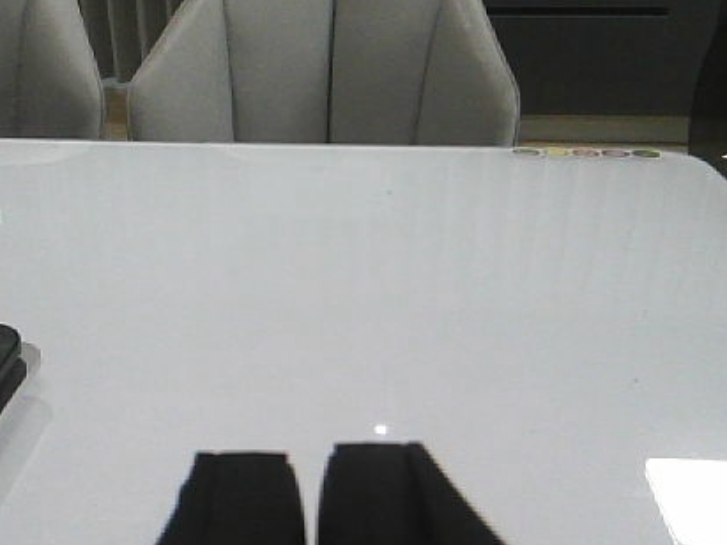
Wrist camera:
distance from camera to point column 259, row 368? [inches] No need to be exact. Its depth is about 19 inches.
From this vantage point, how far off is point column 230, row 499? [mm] It's about 103 millimeters away.
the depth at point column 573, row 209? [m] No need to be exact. I'd estimate 0.73 meters.
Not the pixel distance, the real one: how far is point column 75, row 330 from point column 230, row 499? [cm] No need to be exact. Around 45 centimeters.
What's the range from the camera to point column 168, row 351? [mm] Its depth is about 506 millimeters.
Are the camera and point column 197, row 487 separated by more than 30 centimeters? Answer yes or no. no
